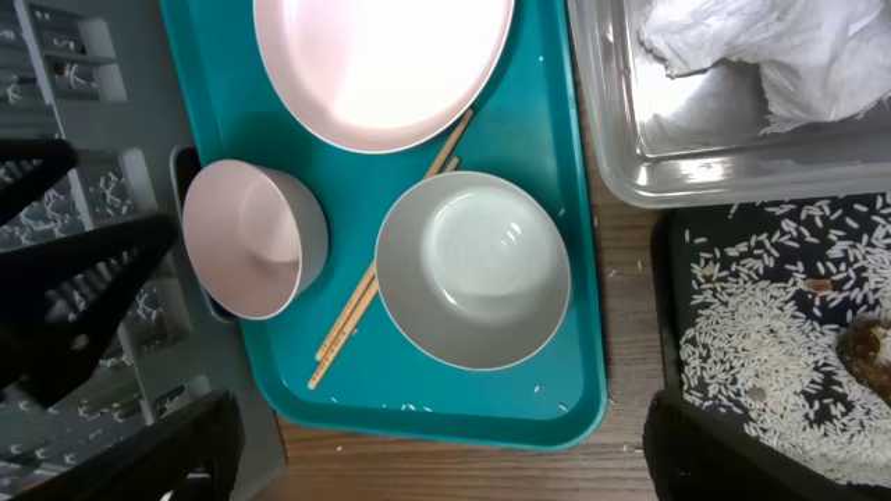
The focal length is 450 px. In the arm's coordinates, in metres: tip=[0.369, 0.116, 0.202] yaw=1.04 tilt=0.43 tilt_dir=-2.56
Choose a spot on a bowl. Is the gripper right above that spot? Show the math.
Bowl: pixel (255, 228)
Going straight down, the gripper lands at: (560, 244)
Error right in the image ≈ -0.256 m
Error up in the image ≈ -0.019 m (as if seen from straight overhead; perspective puts the point's pixel above the landing spot)
Image right, in the arm's axes = (cos(yaw), sin(yaw)) = (cos(1.04), sin(1.04)) = (0.506, 0.862)
Image up, in the arm's axes = (-sin(yaw), cos(yaw)) = (-0.862, 0.506)
Move = error right * image right + error up * image up = -0.256 * (0.506, 0.862) + (-0.019) * (-0.862, 0.506) = (-0.113, -0.230) m
New position = tip + move = (0.369, 0.116) + (-0.113, -0.230) = (0.256, -0.114) m
Distance to move = sqrt((-0.113)^2 + (-0.230)^2) = 0.256 m
Lined up (within 0.02 m)? 0.256 >= 0.02, so no
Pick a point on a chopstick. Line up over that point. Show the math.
Chopstick: pixel (366, 291)
Going straight down, the gripper lands at: (560, 244)
Error right in the image ≈ -0.147 m
Error up in the image ≈ -0.060 m
Image right, in the arm's axes = (cos(yaw), sin(yaw)) = (cos(1.04), sin(1.04)) = (0.506, 0.862)
Image up, in the arm's axes = (-sin(yaw), cos(yaw)) = (-0.862, 0.506)
Move = error right * image right + error up * image up = -0.147 * (0.506, 0.862) + (-0.060) * (-0.862, 0.506) = (-0.023, -0.157) m
New position = tip + move = (0.369, 0.116) + (-0.023, -0.157) = (0.346, -0.041) m
Distance to move = sqrt((-0.023)^2 + (-0.157)^2) = 0.159 m
Lined up already (within 0.02 m)? 0.159 >= 0.02, so no
